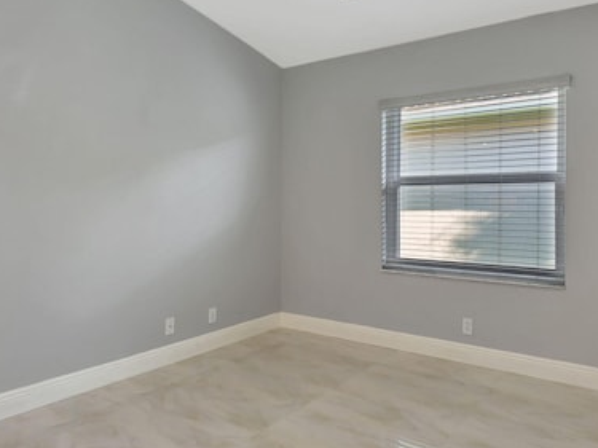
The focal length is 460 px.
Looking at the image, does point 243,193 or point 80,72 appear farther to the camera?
point 243,193

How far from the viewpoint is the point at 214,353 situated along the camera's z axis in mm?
3723

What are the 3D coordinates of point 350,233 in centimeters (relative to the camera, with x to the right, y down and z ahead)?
(46, 9, 402)

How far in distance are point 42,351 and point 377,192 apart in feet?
8.59

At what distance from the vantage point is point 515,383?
9.53 feet

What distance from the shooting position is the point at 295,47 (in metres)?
4.02

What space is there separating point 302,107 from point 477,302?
91.7 inches

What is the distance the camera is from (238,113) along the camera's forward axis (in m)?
4.05

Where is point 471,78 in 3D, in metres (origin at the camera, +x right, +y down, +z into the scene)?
(1.27, -1.06, 3.32)

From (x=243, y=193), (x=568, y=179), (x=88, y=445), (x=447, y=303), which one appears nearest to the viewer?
(x=88, y=445)

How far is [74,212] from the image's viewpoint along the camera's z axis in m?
3.02

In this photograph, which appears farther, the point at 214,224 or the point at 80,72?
the point at 214,224

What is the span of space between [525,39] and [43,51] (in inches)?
120

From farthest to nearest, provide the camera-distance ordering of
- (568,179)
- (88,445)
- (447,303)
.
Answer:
(447,303) > (568,179) > (88,445)

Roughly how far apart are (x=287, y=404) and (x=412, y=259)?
1.60m

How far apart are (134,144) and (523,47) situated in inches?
109

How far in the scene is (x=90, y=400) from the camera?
9.48 ft

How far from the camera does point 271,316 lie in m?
4.37

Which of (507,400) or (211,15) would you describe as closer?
(507,400)

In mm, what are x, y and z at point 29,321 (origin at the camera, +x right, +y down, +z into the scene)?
(-1564, 576, 2816)

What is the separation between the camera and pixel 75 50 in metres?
3.03

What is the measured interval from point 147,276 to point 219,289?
68cm

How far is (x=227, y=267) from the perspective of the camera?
3967 millimetres
